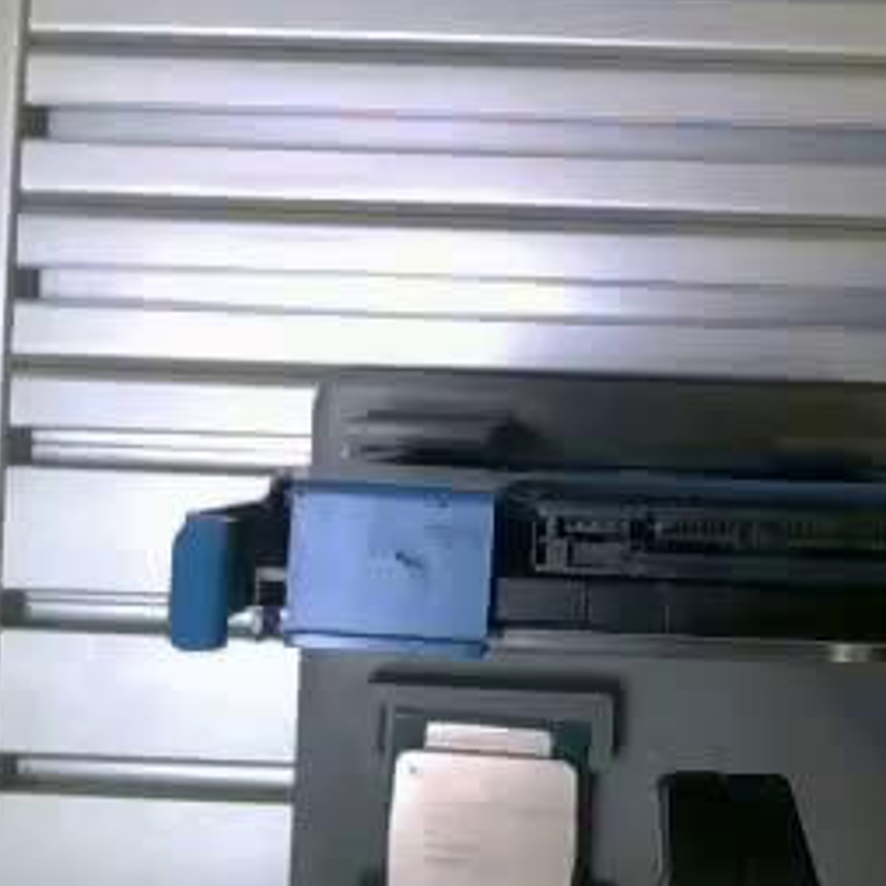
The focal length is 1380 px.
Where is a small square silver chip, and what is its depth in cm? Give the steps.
Pixel: (485, 828)
Endpoints: (392, 827), (577, 839)
Size in pixels = sqrt((577 - 392)^2 + (839 - 827)^2) = 185 px
True size ≈ 4.1 cm
Distance from the camera = focal length * true size / size in pixels = 1380 * 4.1 / 185 = 30.6 cm
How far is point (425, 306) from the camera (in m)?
0.332
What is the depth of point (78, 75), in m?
0.339
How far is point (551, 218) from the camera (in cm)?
33.3
